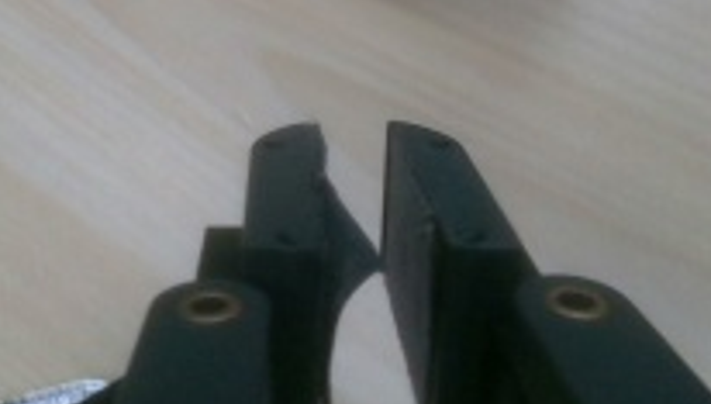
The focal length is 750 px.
Query: Estimate depth: the point at x=519, y=360.
1) 7.1 centimeters
2) 12.1 centimeters
Result: 1
Query: What's the distance from my viewpoint to the point at x=616, y=357?
1) 11.9 centimeters
2) 6.6 centimeters
Result: 2
Query: quick check: the point at x=350, y=12 or the point at x=184, y=250 closer to cam?
1) the point at x=350, y=12
2) the point at x=184, y=250
Result: 2
Query: Depth of the point at x=698, y=274 from the viewer?
1) 18.1 centimeters
2) 37.4 centimeters
3) 158.9 centimeters
4) 77.1 centimeters
Result: 1
Query: dist the point at x=184, y=250 to the point at x=212, y=115?
1) 21.4 centimeters
2) 12.0 centimeters
3) 3.8 centimeters
4) 6.8 centimeters
Result: 3
Query: Quick one: depth of the point at x=529, y=177?
1) 19.1 centimeters
2) 4.2 centimeters
3) 40.9 centimeters
4) 8.9 centimeters
Result: 1
Query: What distance is there between the point at x=519, y=360 and the point at x=529, y=177?
1) 6.0 centimeters
2) 12.5 centimeters
3) 2.8 centimeters
Result: 2
Query: If I'm looking through this camera, how far away is the point at x=212, y=115?
1) 19.7 centimeters
2) 88.9 centimeters
3) 41.8 centimeters
Result: 1
